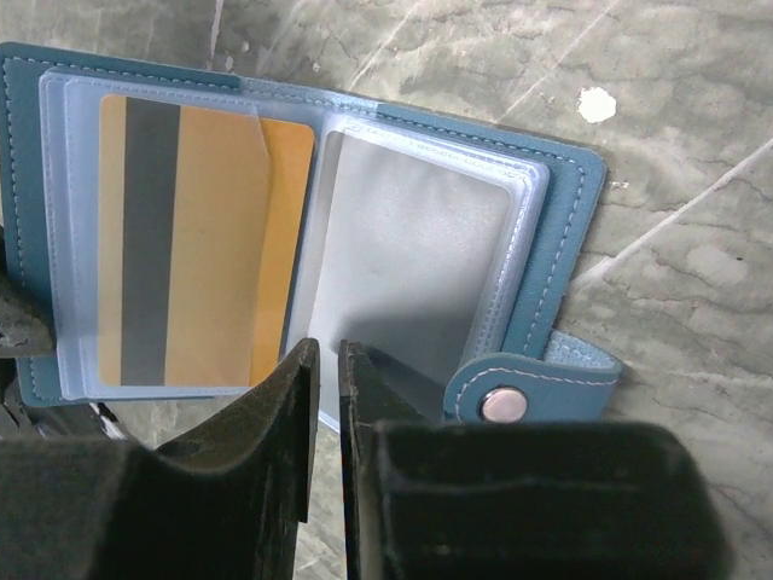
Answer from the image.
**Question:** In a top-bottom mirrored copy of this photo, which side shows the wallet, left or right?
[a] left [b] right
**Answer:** [a] left

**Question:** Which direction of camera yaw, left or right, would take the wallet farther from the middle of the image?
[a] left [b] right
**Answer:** [b] right

